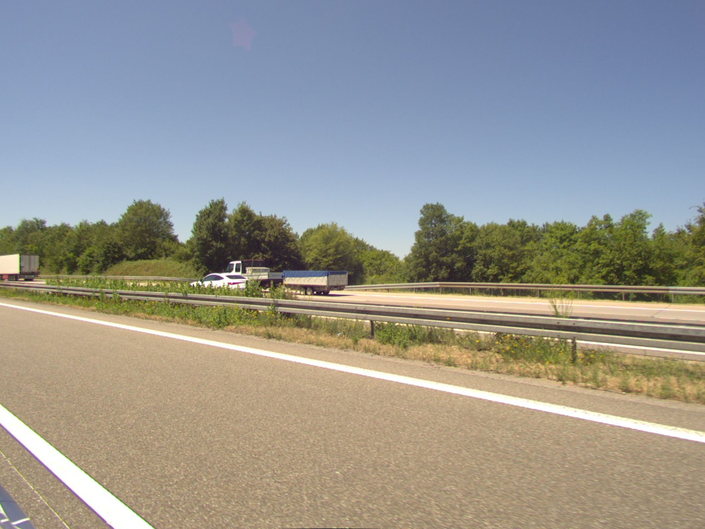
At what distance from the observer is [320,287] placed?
26.4 m

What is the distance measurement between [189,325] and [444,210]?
59.1 meters

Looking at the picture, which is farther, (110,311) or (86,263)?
(86,263)

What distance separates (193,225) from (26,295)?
132 ft

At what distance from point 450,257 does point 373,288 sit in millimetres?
37914

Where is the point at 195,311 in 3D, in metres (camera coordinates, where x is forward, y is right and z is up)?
(11.83, -4.28, -1.26)

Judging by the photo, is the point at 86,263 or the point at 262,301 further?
the point at 86,263

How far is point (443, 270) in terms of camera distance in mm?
61686

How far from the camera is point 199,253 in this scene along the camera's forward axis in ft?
210

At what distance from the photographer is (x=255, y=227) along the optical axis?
70.2 meters

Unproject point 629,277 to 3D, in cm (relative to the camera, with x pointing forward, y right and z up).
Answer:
(5312, 3246, -148)

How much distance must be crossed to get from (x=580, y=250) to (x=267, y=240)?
42.7 metres

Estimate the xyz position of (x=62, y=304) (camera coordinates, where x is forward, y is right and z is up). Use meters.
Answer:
(18.35, -12.46, -1.68)

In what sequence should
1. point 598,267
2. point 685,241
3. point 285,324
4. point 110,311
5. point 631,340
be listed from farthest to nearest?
point 685,241, point 598,267, point 110,311, point 285,324, point 631,340

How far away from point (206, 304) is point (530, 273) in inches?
2078

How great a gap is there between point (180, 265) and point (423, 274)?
122 ft

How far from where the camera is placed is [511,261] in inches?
2333

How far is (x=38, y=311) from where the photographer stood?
1611 cm

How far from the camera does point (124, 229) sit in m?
72.8

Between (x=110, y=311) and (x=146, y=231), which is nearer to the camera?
(x=110, y=311)

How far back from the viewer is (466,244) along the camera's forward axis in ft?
202

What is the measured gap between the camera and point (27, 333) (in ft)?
33.4

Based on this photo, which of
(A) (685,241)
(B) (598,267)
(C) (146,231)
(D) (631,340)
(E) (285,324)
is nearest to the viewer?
(D) (631,340)
